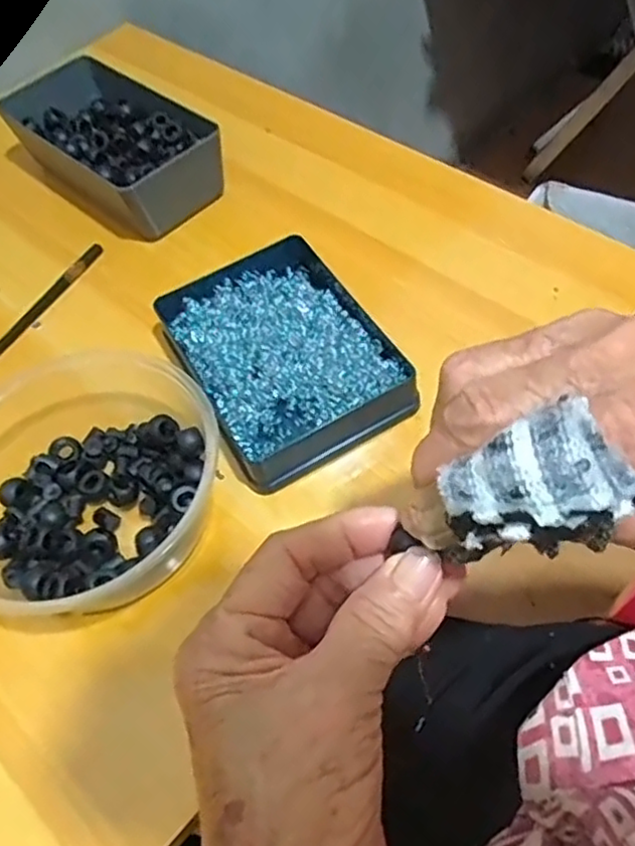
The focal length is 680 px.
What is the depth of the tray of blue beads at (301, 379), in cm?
41.6
